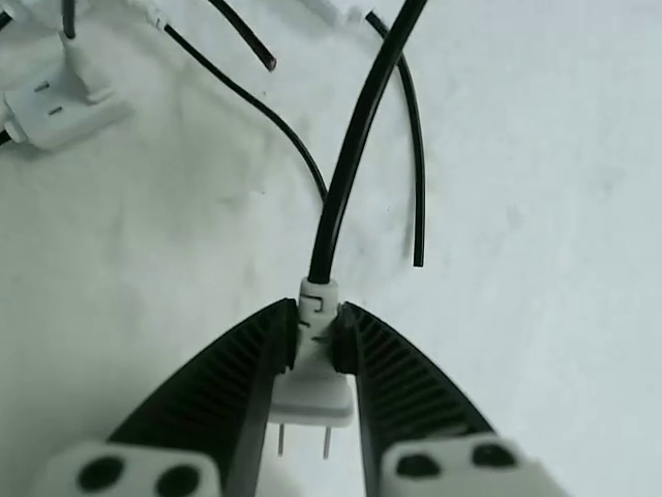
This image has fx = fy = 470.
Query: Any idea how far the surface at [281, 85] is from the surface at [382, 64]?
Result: About 10.9 centimetres.
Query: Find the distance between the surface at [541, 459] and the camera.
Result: About 23.8 centimetres.
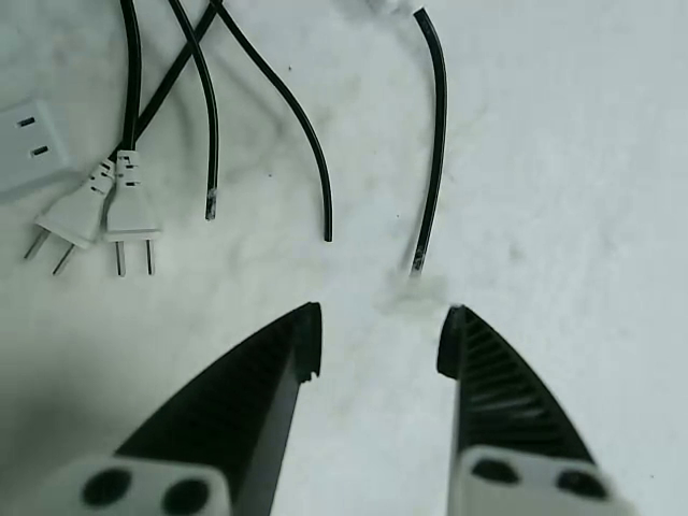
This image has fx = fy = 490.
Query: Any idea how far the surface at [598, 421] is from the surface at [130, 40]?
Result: About 28.8 centimetres.
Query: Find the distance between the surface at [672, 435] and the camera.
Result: About 25.7 centimetres.
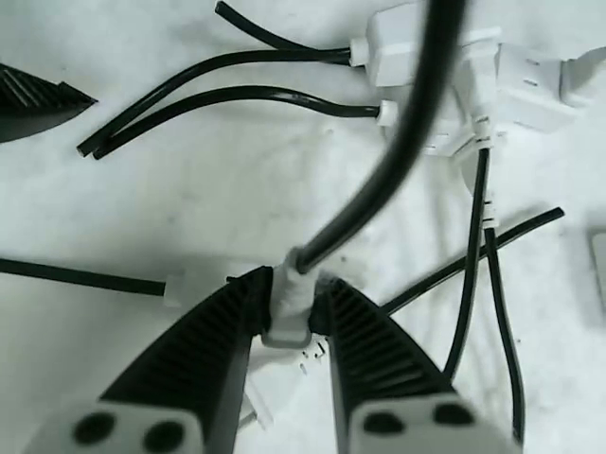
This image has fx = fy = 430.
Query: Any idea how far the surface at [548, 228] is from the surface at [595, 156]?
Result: About 5.4 centimetres.
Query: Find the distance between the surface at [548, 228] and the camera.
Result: About 21.4 centimetres.
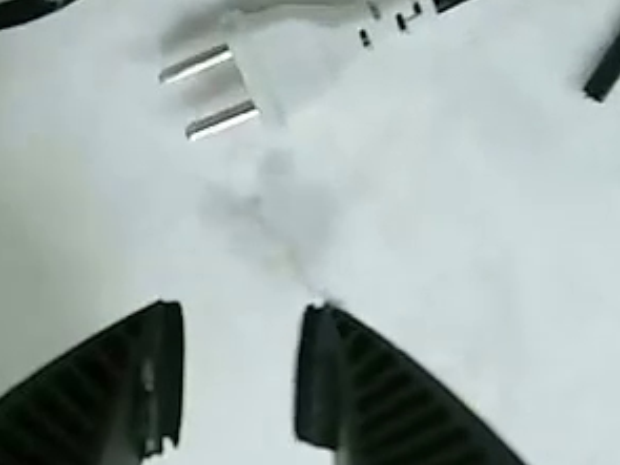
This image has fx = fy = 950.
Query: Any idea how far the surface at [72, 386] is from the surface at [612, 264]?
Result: About 14.4 centimetres.
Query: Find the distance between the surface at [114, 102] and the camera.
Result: About 19.3 centimetres.
